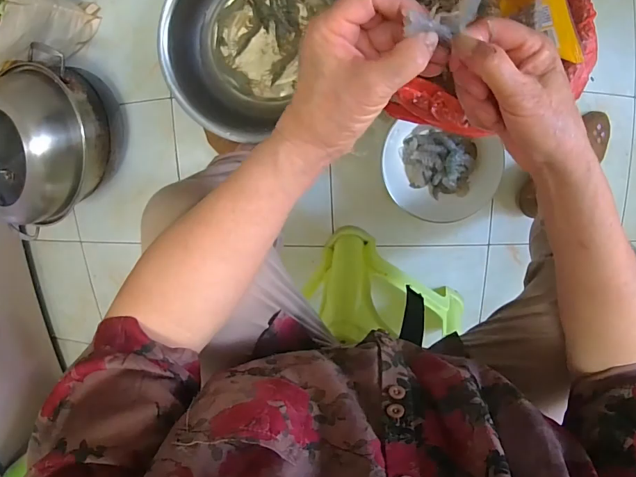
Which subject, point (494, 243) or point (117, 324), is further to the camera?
point (494, 243)

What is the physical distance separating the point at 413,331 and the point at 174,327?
0.27 metres

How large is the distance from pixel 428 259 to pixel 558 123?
590 mm

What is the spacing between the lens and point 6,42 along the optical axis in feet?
1.62

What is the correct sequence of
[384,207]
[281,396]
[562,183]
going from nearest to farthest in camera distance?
[562,183] < [281,396] < [384,207]

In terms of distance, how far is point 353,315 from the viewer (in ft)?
1.97

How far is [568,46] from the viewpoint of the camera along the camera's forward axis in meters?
0.36

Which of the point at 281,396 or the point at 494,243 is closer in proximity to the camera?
the point at 281,396

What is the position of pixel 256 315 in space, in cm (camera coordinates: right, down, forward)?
(-5.8, 7.3, 39.8)

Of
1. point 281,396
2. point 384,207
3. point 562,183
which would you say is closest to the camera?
point 562,183

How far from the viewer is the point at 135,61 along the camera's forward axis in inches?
28.09

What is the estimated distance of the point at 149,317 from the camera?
29.7 cm

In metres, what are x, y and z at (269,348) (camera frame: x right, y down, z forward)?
(-0.049, 0.110, 0.417)

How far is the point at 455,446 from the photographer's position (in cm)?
25.5

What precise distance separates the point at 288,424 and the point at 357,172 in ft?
1.74

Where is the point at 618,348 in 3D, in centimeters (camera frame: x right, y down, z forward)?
(23.2, 9.0, 26.6)

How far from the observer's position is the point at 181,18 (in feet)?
2.01

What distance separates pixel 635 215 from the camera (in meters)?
0.69

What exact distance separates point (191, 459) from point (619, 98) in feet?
2.77

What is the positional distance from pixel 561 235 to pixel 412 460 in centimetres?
19.1

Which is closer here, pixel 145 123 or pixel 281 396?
pixel 281 396

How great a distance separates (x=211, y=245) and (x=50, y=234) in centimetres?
80.1

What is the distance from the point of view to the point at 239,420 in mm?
244
